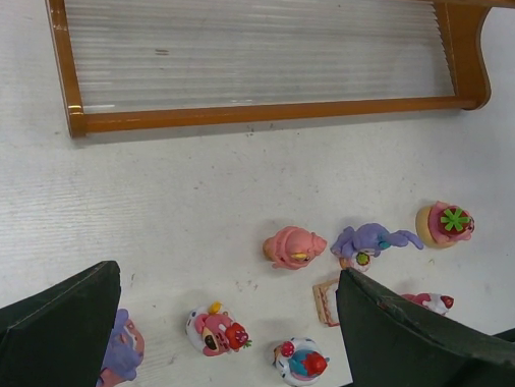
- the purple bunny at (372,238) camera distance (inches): 14.9
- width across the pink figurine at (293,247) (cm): 4.3
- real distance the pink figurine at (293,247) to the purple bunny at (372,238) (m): 0.095
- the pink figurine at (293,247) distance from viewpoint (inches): 13.0
